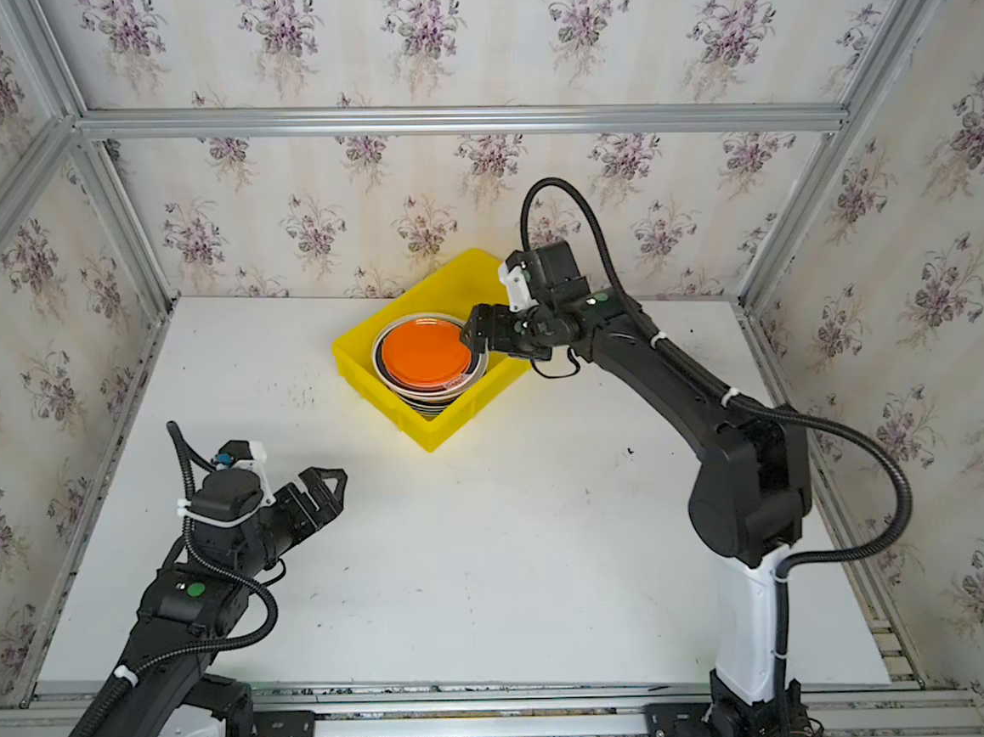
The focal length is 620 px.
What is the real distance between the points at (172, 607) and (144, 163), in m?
0.856
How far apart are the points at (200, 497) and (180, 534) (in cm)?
4.3
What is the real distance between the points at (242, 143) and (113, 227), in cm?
27.0
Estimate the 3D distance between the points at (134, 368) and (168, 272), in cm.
20.1
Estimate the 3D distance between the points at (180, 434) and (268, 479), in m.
0.118
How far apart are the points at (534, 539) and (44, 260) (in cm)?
83.4
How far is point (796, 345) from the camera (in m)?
1.168
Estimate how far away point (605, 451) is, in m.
1.018
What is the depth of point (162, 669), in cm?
51.0
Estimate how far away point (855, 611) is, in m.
0.862
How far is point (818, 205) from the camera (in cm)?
109.3
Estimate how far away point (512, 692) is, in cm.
80.9
